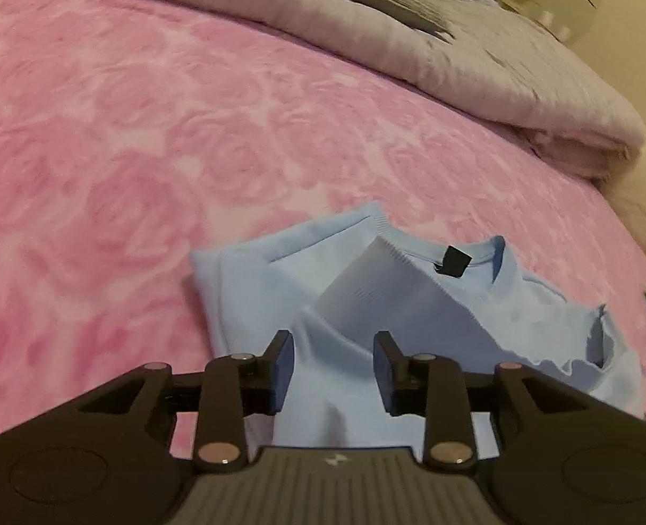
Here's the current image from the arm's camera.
Q: Along the camera's viewing axis, how much farther is the rolled grey-white duvet at (290, 11) than the spot at (413, 224)? Reply in plain English.
A: It's 0.152 m farther away.
Q: Along the camera's viewing axis, how much farther is the spot at (218, 98) than the pink rose-patterned bedspread at (104, 144)? Reply in plain English.
A: It's 0.119 m farther away.
Q: Along the camera's viewing axis, how much farther is the spot at (537, 27) than the spot at (254, 216)? Reply in plain English.
A: It's 0.819 m farther away.
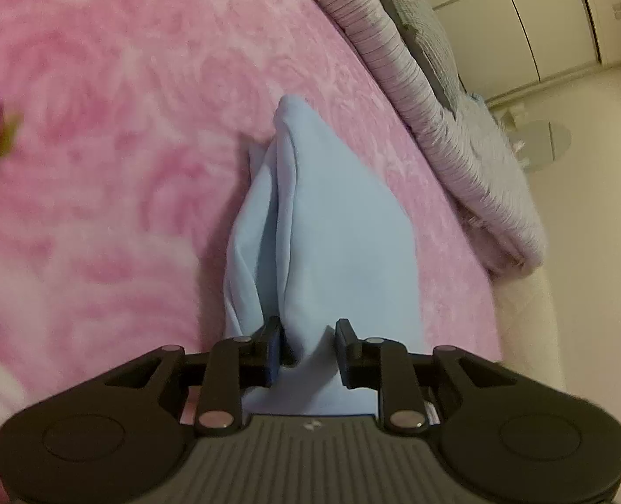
Q: Along the camera's viewing axis, how much farther is the spot at (210, 33) than the pink rose-patterned bed cover at (121, 121)? Reply in plain English.
A: It's 0.092 m farther away.
Q: Along the camera's viewing axis, how much farther is the folded light blue garment at (340, 248) than the spot at (63, 311)? Reply in plain English.
A: It's 0.104 m farther away.
Q: Along the camera's viewing axis, how much farther is the spot at (584, 214) than the spot at (164, 335)? Reply in plain English.
A: It's 1.151 m farther away.
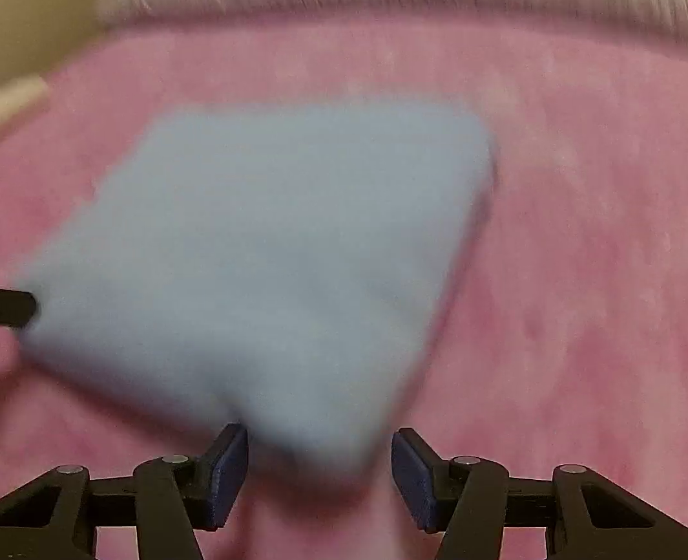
Q: Along the camera's viewing axis, how much farther is the spot at (325, 95) than the spot at (621, 440)? Reply in plain English.
A: It's 0.286 m farther away.
Q: Along the camera's viewing axis, how much farther is the spot at (504, 149) than the spot at (434, 370)? Reply in plain English.
A: It's 0.133 m farther away.
Q: Along the camera's viewing axis, how much farther is the spot at (83, 274) than the spot at (141, 405)? Reply in plain English.
A: It's 0.037 m farther away.
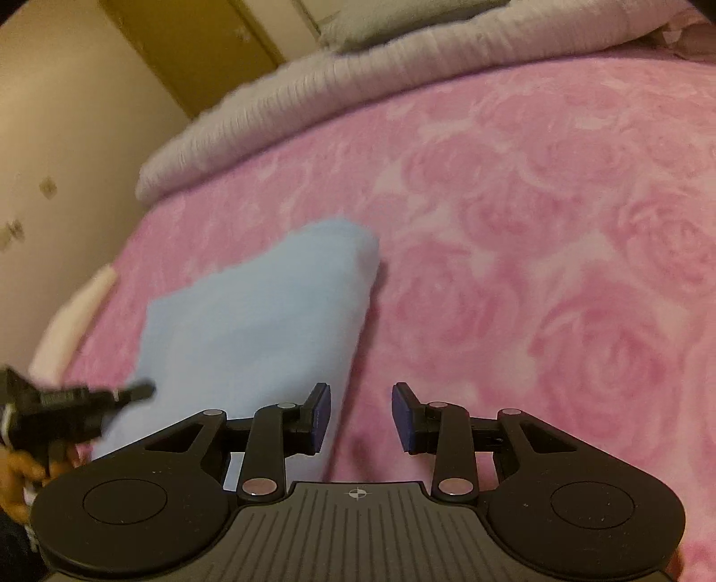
Q: Along the camera's viewing axis, how much farther is the spot at (167, 140) than the spot at (547, 70)? Reply in plain English.
A: It's 1.403 m farther away.
Q: Along the camera's viewing axis, how much farther is the spot at (395, 293) than the spot at (469, 506)? Reply in plain English.
A: It's 0.180 m farther away.
